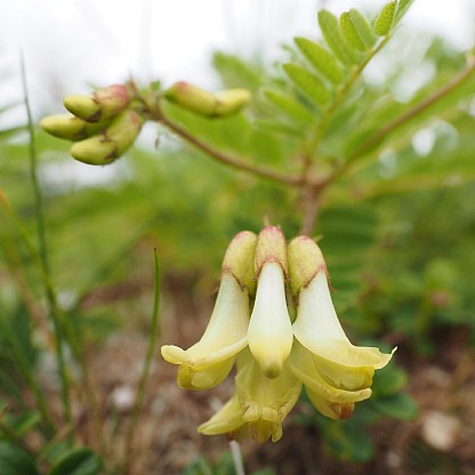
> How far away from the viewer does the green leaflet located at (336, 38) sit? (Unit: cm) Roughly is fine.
16 centimetres.
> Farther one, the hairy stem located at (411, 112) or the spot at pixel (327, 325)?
The hairy stem located at (411, 112).
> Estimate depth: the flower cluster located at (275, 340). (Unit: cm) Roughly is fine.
13 centimetres.
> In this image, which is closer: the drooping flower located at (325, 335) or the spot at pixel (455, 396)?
The drooping flower located at (325, 335).
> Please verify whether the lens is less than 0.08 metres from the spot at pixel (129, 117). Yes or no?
No.
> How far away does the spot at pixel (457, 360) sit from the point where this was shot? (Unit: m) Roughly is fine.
0.22 metres.
